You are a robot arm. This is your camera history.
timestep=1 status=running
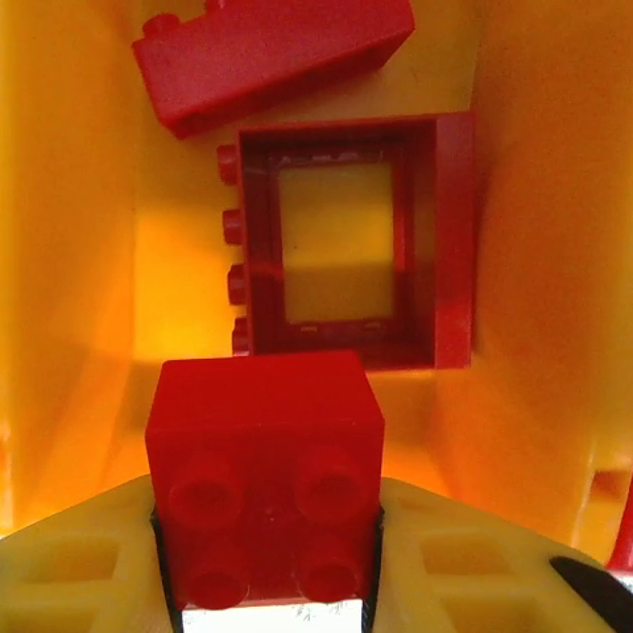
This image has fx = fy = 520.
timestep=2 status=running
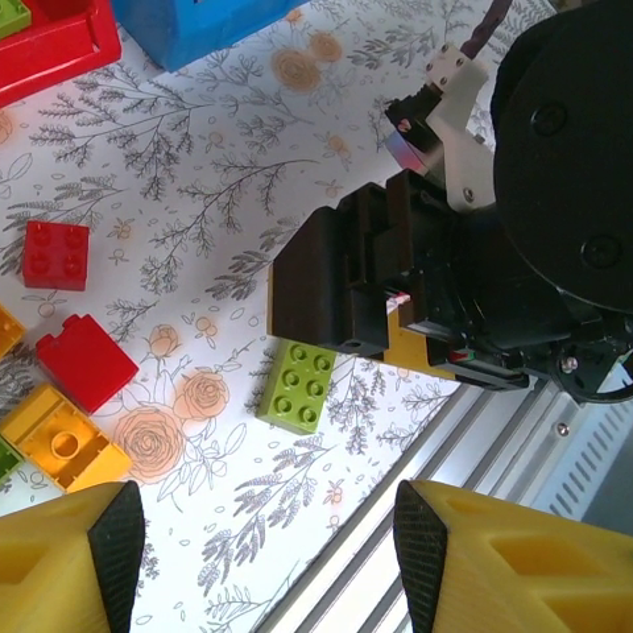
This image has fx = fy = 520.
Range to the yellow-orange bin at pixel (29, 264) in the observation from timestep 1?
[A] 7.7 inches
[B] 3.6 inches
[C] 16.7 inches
B
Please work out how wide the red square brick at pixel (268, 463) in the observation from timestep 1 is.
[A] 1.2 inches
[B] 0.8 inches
A
